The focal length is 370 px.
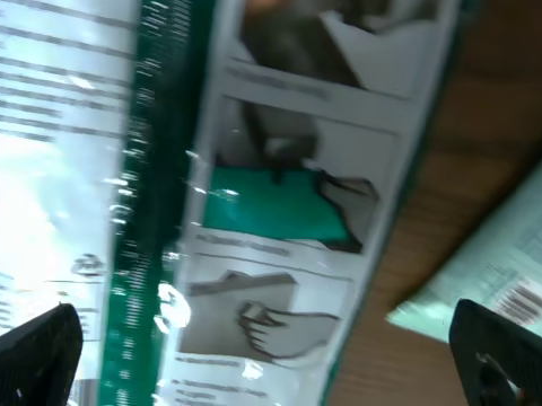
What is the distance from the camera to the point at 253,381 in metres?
0.149

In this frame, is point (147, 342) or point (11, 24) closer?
point (11, 24)

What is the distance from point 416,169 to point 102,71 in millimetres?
100

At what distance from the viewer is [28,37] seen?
0.316 feet

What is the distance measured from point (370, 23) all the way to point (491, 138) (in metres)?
0.054

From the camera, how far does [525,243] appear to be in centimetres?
12.1

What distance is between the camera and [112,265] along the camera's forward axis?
12.4 centimetres

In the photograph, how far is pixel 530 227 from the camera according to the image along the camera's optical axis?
0.396ft

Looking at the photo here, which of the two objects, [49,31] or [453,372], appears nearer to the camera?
[49,31]

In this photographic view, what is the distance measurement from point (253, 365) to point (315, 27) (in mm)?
124

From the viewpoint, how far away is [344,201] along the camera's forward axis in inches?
4.84

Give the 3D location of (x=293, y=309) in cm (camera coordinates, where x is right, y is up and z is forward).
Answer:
(0.8, -4.0, 13.7)

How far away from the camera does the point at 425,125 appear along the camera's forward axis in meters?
0.116

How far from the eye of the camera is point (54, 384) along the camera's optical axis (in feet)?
0.275

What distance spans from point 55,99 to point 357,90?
88 mm

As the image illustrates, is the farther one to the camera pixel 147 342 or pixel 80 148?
pixel 147 342

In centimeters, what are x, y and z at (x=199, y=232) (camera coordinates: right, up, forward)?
(-2.4, -1.0, 12.3)

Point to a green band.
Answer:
(277, 205)
